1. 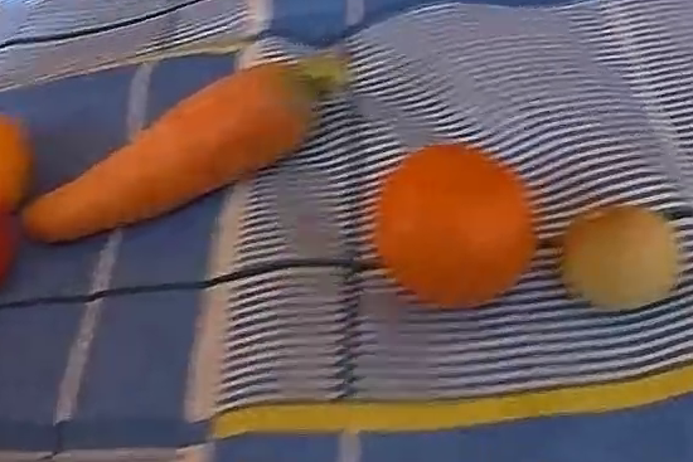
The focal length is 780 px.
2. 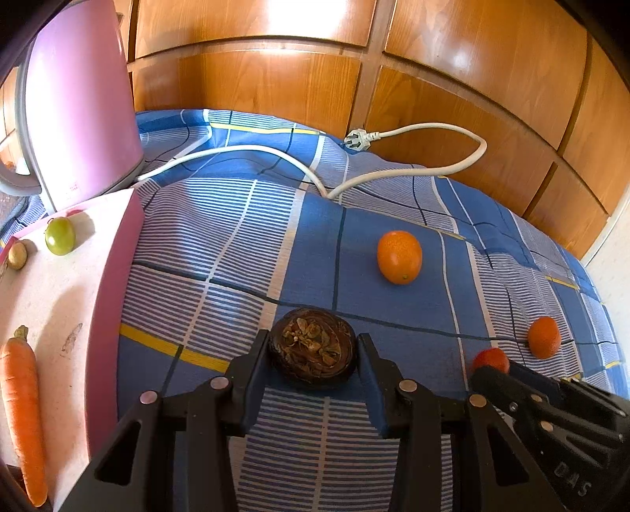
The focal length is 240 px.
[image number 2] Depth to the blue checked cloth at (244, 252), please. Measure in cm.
15.6 cm.
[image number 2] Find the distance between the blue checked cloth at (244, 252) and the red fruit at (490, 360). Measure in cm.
17.3 cm.
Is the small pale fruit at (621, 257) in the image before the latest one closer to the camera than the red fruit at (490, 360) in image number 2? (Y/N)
N.
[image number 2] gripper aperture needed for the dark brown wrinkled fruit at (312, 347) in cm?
3.9 cm.
